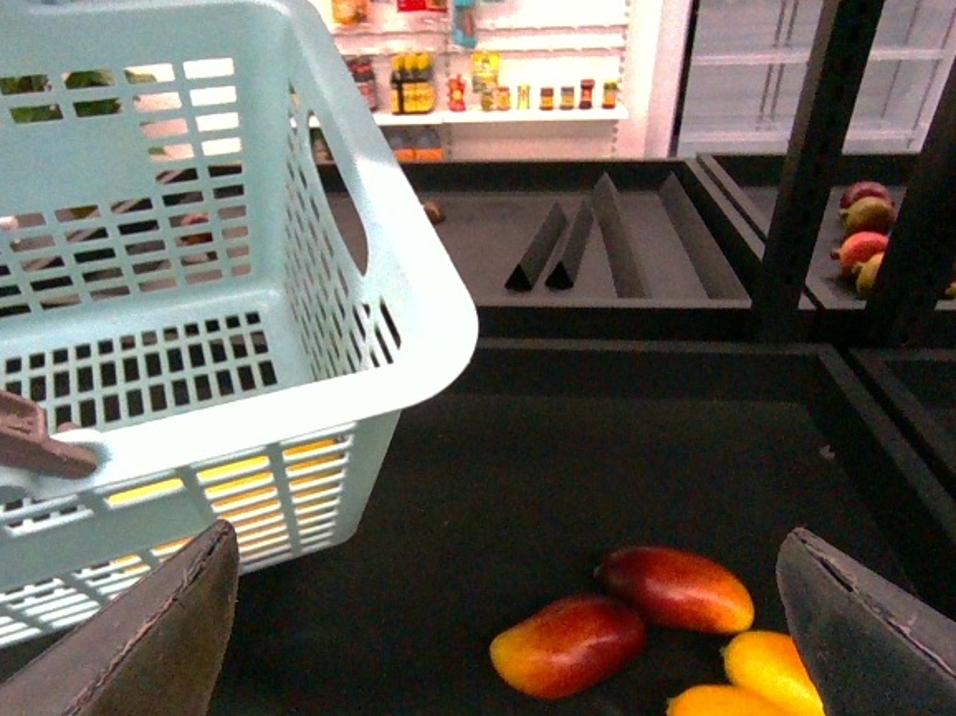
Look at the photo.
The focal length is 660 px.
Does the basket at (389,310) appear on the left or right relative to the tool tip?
left
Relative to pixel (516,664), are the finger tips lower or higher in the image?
higher
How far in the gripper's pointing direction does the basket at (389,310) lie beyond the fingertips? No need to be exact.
16 centimetres
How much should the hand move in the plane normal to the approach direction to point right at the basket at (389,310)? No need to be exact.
3 centimetres left; 3 centimetres down
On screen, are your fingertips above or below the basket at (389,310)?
below
